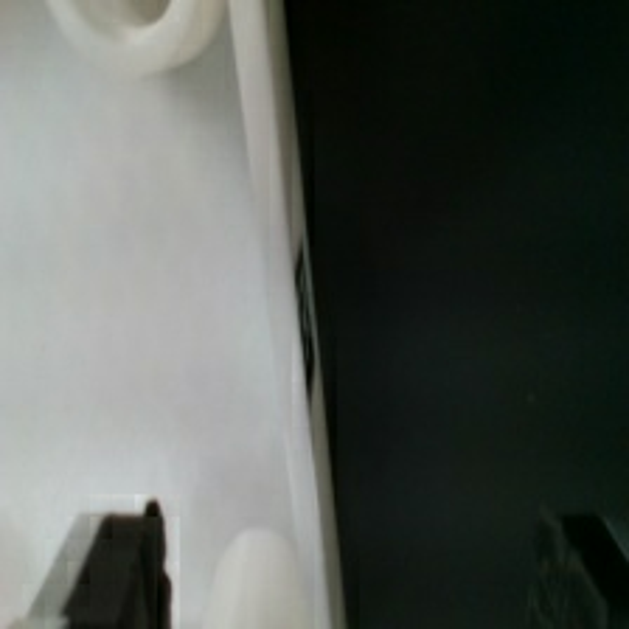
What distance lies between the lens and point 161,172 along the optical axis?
4.91 inches

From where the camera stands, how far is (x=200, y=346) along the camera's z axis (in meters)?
0.14

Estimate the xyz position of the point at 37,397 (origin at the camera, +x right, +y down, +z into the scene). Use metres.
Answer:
(-0.090, 0.016, 0.142)

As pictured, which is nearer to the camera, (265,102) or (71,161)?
(265,102)

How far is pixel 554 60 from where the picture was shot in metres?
0.12

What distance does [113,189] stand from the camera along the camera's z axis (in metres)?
0.13

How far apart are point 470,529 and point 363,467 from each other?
38 mm

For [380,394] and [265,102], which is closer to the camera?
[265,102]

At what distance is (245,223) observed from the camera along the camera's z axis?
0.13 meters

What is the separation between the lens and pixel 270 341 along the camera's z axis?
134 millimetres

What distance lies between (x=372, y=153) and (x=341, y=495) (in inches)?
2.50

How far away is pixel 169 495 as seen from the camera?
148mm

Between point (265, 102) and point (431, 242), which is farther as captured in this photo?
point (431, 242)

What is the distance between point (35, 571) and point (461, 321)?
0.15m

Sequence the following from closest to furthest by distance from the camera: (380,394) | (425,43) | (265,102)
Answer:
(265,102)
(425,43)
(380,394)

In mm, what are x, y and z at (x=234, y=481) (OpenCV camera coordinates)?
(-28, 32, 146)

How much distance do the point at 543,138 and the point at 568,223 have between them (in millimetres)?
16

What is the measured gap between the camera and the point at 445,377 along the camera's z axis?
135mm

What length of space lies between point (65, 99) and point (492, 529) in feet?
0.48

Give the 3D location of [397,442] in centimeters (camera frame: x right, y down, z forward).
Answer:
(2.5, 2.4, 14.1)

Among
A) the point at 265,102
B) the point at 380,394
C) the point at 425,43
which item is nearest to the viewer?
the point at 265,102

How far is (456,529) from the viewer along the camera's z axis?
0.15 m

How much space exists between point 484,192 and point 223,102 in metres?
0.07
